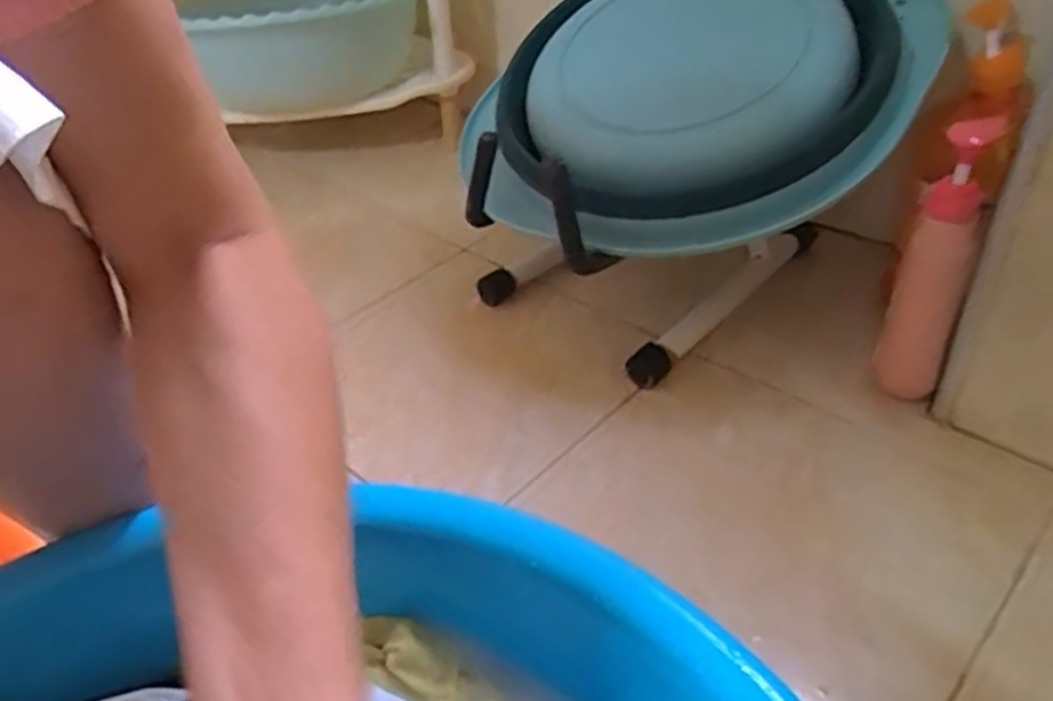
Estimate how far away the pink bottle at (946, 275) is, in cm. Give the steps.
Edges: (981, 117), (895, 397)
Physical size ≈ 23.2 cm
Apparent size = √((981 − 895)² + (397 − 117)²) = 293 px
Focal length ≈ 780 px
Depth = focal length × physical size ÷ apparent size = 780 × 23.2 ÷ 293 = 61.8 cm
